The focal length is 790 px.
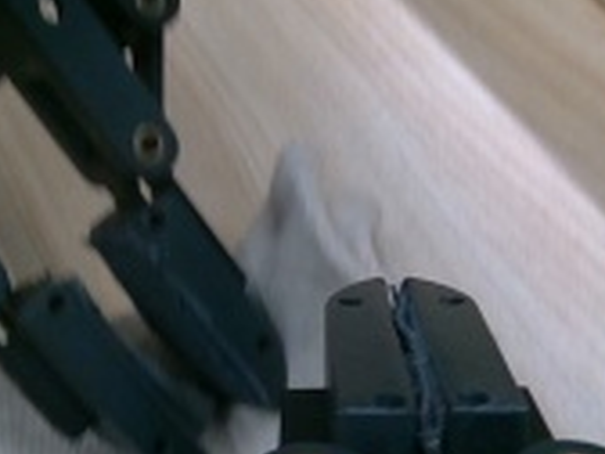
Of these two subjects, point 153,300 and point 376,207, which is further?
point 376,207

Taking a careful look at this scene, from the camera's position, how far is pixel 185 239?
12.4 centimetres

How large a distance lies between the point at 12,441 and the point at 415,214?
0.335 feet

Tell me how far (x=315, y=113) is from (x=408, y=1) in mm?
46

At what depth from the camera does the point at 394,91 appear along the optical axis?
0.673 ft

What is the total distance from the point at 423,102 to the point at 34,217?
10.1 cm

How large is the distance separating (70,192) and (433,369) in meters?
0.144

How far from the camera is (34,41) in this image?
113 mm

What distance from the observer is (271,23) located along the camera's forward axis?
222mm

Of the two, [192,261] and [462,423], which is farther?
[192,261]

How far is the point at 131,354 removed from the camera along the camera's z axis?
4.57 inches

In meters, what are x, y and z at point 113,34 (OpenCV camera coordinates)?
(-0.030, -0.030, 0.128)

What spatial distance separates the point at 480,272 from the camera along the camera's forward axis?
0.175 meters

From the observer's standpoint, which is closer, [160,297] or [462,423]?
[462,423]

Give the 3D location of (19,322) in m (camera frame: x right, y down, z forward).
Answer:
(-0.039, 0.013, 0.108)

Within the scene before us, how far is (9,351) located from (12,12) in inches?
1.87

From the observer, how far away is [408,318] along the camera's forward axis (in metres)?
0.084

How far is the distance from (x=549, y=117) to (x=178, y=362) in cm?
11.8

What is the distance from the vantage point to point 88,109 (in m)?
0.118

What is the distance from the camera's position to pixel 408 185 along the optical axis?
0.189 m

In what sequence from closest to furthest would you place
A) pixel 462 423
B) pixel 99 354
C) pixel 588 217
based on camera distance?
pixel 462 423, pixel 99 354, pixel 588 217

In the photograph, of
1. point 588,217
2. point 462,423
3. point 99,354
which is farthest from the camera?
point 588,217

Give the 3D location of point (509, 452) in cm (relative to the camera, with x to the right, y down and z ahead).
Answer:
(1.8, 2.0, 6.7)
